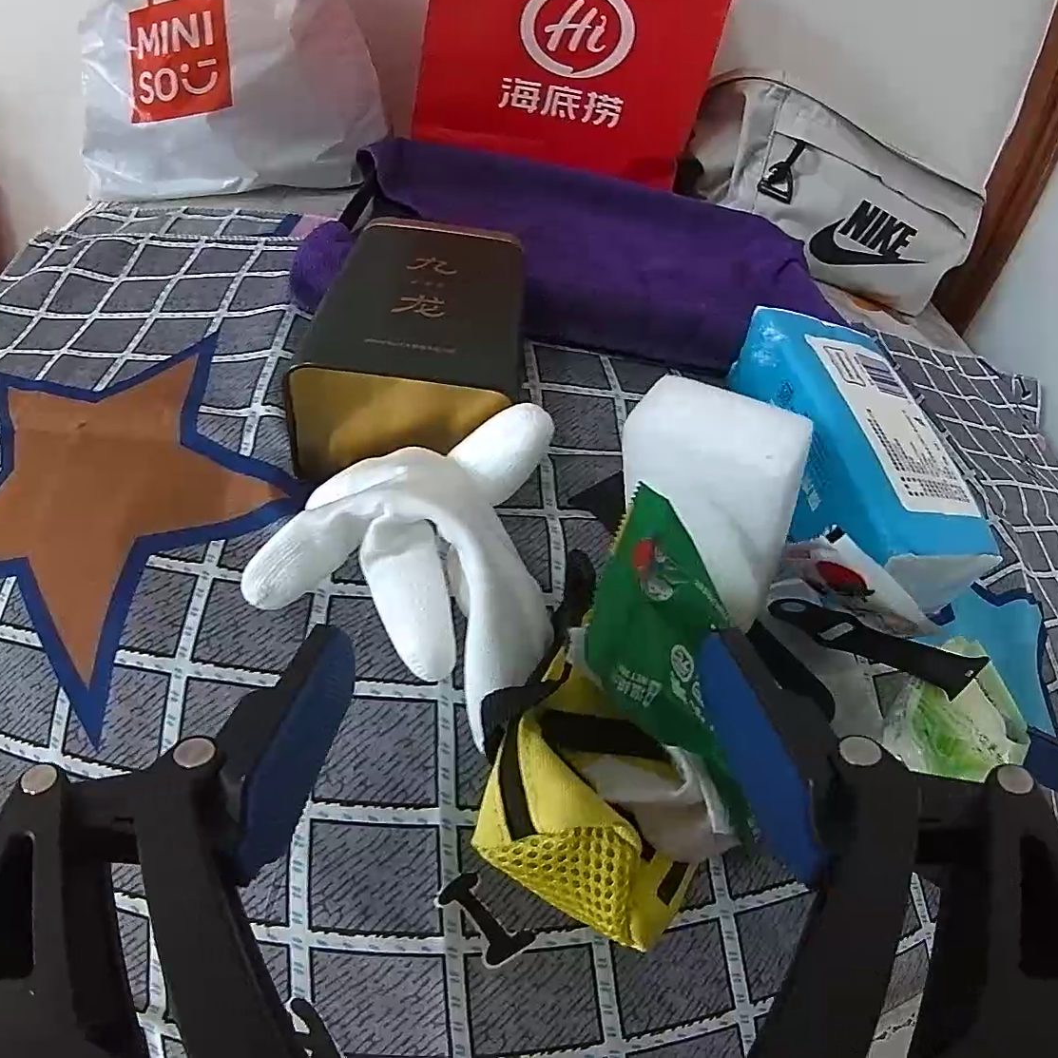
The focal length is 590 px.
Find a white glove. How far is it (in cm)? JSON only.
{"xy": [393, 506], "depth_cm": 15.3}
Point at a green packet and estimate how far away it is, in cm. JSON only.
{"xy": [657, 609], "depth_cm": 13.6}
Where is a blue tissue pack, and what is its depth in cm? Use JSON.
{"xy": [883, 480], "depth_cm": 20.7}
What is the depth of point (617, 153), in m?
0.421
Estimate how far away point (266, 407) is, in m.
0.231
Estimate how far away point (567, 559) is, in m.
0.219
